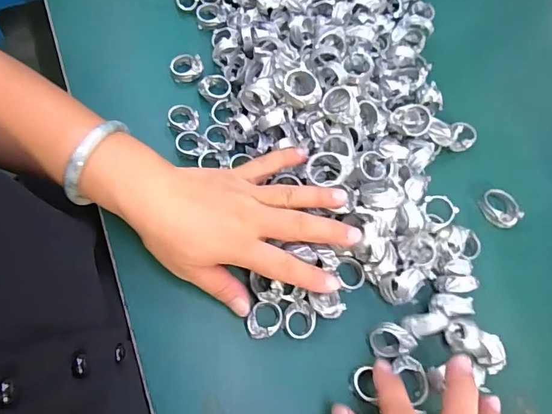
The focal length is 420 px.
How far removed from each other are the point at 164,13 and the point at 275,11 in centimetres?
11.5

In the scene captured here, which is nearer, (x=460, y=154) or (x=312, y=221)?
(x=312, y=221)

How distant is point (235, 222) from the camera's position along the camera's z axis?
0.931 feet

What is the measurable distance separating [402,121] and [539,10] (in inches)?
11.10

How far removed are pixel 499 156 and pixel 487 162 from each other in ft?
0.06

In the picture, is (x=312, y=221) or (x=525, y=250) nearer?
(x=312, y=221)

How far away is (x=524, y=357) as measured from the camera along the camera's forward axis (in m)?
0.36

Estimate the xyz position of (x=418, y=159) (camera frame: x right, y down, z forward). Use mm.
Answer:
(111, -40, 363)

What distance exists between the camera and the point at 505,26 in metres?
0.50

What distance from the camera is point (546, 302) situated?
37.9cm

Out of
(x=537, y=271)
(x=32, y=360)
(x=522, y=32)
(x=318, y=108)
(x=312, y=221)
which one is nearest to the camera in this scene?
(x=32, y=360)

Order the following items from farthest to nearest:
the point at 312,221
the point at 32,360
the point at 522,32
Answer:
1. the point at 522,32
2. the point at 312,221
3. the point at 32,360

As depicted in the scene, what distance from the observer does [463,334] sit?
33.6cm

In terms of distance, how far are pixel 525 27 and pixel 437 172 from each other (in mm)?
247

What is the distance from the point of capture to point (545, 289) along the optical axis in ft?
1.25

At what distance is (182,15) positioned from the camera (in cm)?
40.5

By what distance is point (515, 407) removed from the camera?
347 millimetres

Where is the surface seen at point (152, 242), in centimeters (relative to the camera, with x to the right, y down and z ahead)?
(-8.8, 2.4, 28.6)

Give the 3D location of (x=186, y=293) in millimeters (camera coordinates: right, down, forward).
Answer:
(-72, 66, 323)

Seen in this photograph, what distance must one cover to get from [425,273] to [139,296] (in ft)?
0.69

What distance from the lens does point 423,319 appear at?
330 mm

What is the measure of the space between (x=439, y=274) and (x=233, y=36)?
269mm

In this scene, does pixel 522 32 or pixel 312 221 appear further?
pixel 522 32
